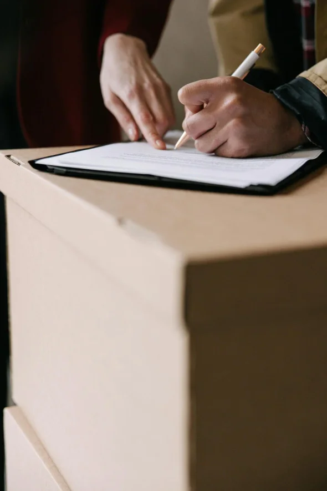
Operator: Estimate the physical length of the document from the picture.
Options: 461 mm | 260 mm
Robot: 260 mm
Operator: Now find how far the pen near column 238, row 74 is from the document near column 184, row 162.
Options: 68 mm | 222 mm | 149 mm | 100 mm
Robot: 149 mm
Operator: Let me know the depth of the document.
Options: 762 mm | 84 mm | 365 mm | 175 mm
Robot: 762 mm
